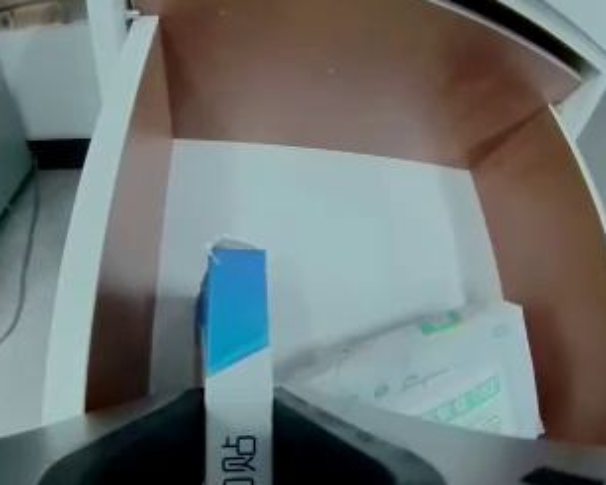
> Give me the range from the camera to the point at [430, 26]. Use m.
0.149 m
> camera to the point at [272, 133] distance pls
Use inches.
9.3 in
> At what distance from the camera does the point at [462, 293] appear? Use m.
0.248 m
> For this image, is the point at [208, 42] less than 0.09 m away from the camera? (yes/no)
no
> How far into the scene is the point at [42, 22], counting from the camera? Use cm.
40.8 cm
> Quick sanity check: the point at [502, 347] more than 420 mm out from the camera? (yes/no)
no
